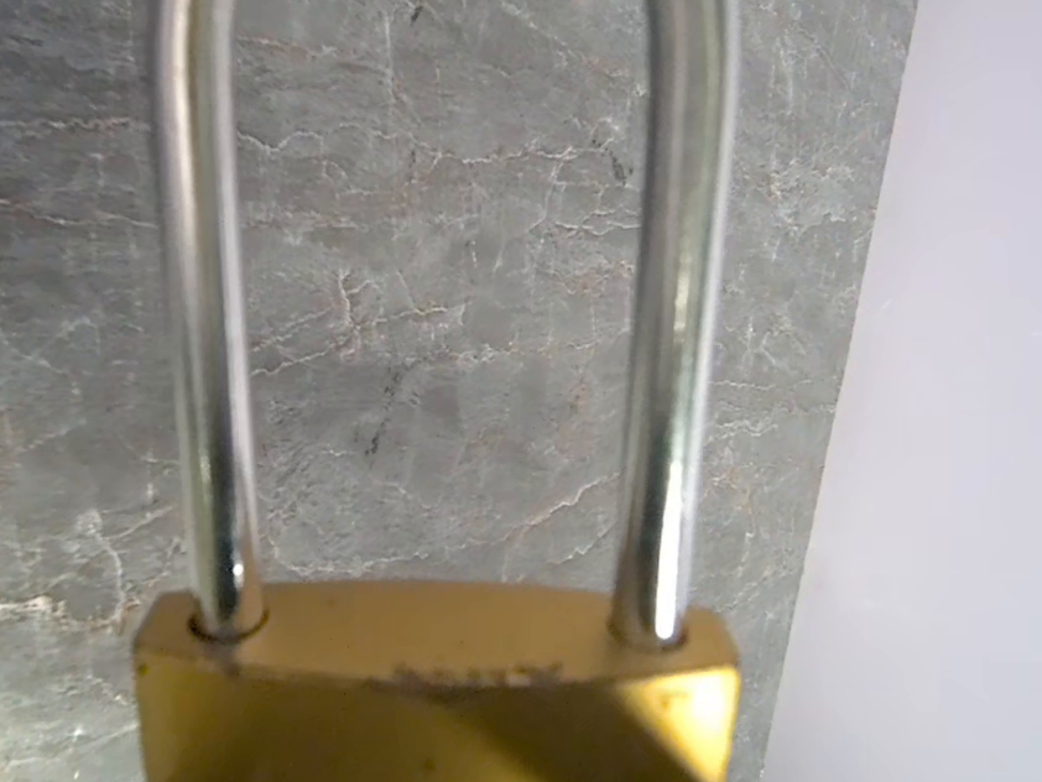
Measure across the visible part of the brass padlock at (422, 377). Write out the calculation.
Real size ≈ 4.5 cm
Edge pixels: (177, 377), (706, 377)
Size in the image = 706 - 177 = 529 px
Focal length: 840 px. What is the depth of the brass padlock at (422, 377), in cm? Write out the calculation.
Distance = focal length * real size / size in the image = 840 * 4.5 / 529 = 7.1 cm
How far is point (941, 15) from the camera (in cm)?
52.1
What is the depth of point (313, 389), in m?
0.227
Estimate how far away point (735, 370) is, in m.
0.398
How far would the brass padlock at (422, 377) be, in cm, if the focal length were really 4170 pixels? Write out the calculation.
Distance = focal length * real size / size in the image = 4170 * 4.5 / 529 = 35.5 cm
